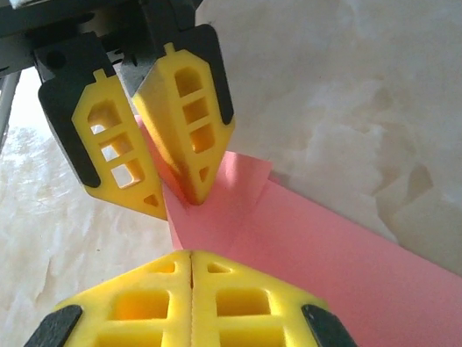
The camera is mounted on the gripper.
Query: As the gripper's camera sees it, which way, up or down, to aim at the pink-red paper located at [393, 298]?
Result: down
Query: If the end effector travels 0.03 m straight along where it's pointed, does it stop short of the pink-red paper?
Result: no
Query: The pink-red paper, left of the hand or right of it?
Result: right
